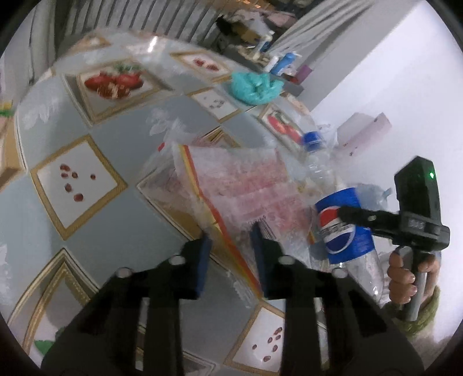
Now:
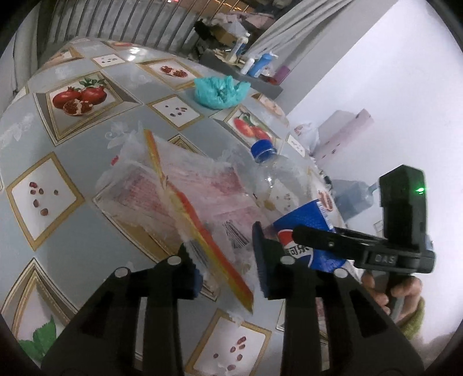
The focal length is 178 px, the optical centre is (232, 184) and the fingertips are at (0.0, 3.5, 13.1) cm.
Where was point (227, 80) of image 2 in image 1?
[263, 77]
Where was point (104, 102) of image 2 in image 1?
[141, 89]
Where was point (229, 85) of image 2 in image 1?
[265, 82]
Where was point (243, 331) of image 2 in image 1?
[280, 321]
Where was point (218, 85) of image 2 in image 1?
[255, 81]
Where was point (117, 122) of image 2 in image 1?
[157, 109]
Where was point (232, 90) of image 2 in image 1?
[267, 87]
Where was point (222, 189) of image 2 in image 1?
[265, 181]
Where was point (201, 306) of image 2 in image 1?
[241, 297]
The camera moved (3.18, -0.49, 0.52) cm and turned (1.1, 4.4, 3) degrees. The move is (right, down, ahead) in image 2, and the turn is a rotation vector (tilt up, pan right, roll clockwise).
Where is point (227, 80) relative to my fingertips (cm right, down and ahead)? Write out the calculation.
Same point in image 1: (263, 77)
Lens distortion: too large to triangulate
Depth ≈ 26.2 cm
Right of the camera ≈ -0.9 cm
Down from the camera ≈ -17.2 cm
From the fingertips = (right, down, depth) − fingertips = (-0.9, -17.2, 26.2) − (0.0, 3.5, 13.1) = (-0.9, -20.7, 13.1) cm
Between the fingers? no
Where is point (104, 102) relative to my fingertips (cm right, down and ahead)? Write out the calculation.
Same point in image 1: (141, 89)
Lens distortion: too large to triangulate
Depth ≈ 17.1 cm
Right of the camera ≈ -16.9 cm
Down from the camera ≈ -10.7 cm
From the fingertips = (right, down, depth) − fingertips = (-16.9, -10.7, 17.1) − (0.0, 3.5, 13.1) = (-16.9, -14.2, 4.0) cm
Between the fingers? no
